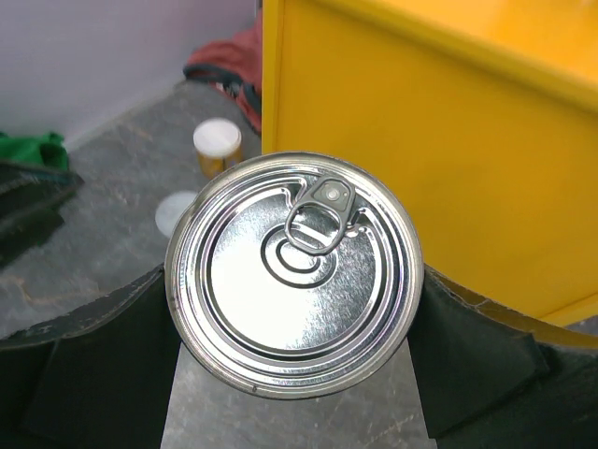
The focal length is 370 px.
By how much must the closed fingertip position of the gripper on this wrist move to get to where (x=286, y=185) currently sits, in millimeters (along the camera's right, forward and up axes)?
(-3, -16, 31)

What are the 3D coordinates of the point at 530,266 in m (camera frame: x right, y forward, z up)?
(0.208, 0.324, -0.036)

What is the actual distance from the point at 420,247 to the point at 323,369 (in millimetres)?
51

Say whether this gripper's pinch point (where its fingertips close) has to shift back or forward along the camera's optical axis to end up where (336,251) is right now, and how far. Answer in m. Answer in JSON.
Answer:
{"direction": "back", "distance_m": 0.024}

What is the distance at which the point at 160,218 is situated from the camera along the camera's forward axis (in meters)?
0.444

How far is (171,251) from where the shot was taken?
4.73 inches

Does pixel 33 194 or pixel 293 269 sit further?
pixel 33 194

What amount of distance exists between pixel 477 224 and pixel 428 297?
237mm

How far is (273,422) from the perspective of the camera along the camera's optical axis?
1.321 feet

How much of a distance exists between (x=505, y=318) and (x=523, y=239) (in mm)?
261

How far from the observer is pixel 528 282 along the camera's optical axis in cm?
34.2

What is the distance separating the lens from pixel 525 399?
0.216ft

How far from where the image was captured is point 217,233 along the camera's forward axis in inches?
4.92

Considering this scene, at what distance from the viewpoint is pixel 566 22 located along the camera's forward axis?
0.221m

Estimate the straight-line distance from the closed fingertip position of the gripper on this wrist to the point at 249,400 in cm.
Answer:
32.3

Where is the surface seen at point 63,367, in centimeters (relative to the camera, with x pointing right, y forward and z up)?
(-4.3, 6.6, -2.6)

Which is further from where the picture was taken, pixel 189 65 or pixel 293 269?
pixel 189 65

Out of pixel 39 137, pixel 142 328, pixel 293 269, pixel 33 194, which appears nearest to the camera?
pixel 142 328

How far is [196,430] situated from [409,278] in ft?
1.221

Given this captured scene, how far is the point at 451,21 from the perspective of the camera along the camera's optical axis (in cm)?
21.0

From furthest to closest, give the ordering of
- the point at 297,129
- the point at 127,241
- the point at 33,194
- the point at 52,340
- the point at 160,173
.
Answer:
the point at 160,173, the point at 127,241, the point at 297,129, the point at 33,194, the point at 52,340

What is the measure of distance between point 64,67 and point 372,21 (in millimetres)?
546

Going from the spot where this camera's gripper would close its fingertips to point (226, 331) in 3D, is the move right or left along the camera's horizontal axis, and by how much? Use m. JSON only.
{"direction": "left", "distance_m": 0.020}

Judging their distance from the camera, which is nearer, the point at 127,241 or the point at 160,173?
the point at 127,241

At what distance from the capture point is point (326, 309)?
0.379 ft

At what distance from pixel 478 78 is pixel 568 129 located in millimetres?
62

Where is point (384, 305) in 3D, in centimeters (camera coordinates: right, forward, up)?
(2.7, 11.5, -2.5)
